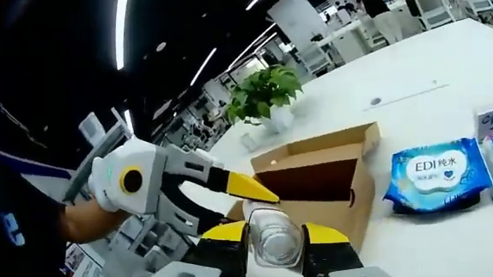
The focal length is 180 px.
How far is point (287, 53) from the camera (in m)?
5.460
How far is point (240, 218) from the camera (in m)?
0.411
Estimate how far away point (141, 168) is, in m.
0.136
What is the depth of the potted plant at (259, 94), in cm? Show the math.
Real size ≈ 25.1 cm
Endpoints: (234, 87), (290, 103)
Apparent size = sqrt((290 - 234)^2 + (103 - 87)^2) = 58 px
Distance from the camera = focal length * real size / apparent size = 180 * 25.1 / 58 = 77.9 cm
